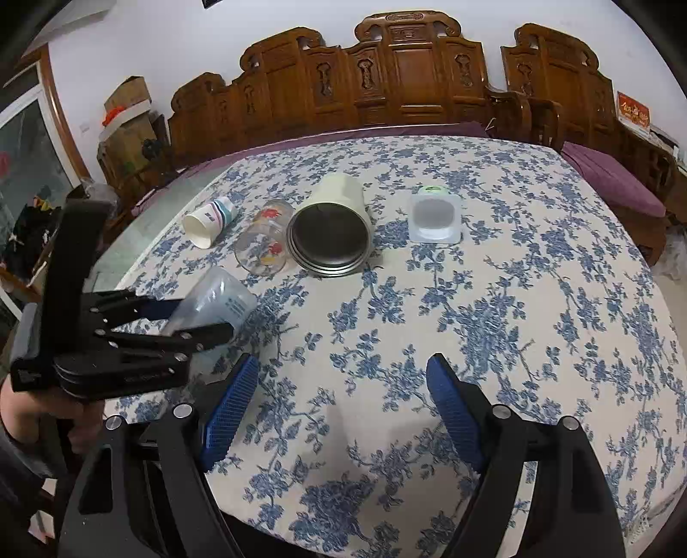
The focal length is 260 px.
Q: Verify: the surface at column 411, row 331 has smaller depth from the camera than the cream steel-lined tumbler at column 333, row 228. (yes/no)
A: yes
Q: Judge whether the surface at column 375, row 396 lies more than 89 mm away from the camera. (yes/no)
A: yes
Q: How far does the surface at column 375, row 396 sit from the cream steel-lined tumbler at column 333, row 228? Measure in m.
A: around 0.188 m
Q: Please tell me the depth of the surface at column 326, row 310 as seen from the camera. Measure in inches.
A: around 10.5 in
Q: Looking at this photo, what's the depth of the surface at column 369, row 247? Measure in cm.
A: around 27.3 cm
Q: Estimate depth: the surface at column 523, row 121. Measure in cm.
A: around 50.5 cm
